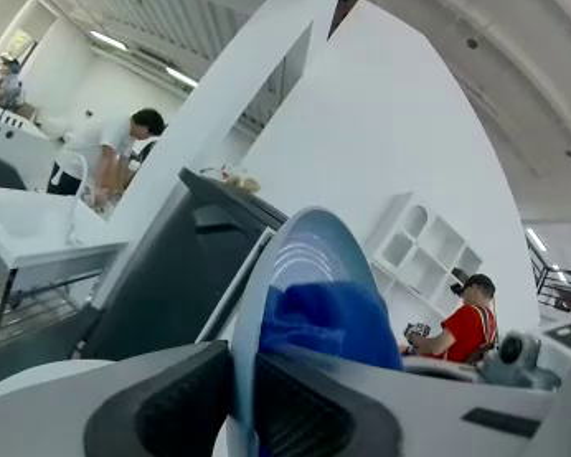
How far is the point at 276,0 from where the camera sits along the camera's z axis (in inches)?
47.34

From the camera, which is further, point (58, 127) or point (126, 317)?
point (58, 127)

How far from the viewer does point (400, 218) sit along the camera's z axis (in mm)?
2005

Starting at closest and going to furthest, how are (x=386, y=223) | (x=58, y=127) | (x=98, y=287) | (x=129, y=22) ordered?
(x=98, y=287), (x=386, y=223), (x=129, y=22), (x=58, y=127)

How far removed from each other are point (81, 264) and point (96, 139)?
1.041m

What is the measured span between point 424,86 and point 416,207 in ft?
4.118

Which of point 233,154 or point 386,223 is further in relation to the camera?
point 233,154

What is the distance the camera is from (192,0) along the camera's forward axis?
6.399 feet

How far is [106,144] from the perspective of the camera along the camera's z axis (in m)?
1.331

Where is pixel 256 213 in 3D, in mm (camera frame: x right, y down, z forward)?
(-92, -48, 797)

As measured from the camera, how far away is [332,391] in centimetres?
6.9

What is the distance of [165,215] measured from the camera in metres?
1.169

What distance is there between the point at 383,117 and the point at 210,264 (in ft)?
7.010

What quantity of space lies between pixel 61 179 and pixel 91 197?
0.360 metres

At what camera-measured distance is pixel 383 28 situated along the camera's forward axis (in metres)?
2.167

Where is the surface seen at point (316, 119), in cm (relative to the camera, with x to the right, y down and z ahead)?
(29.3, -96.4, 213.6)

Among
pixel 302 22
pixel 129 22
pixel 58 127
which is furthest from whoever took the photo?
pixel 58 127

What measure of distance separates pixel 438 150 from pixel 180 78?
3.867 m

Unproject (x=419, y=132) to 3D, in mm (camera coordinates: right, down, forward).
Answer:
(1287, -876, 2195)

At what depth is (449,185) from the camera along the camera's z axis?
2225 millimetres

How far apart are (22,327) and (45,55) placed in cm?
503.3

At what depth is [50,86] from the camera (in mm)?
3015

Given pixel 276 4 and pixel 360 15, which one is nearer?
pixel 276 4
